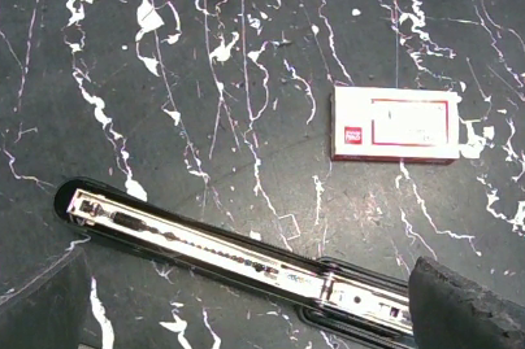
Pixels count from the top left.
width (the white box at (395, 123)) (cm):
3.9
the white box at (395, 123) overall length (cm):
6.9
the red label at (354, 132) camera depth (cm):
30.6
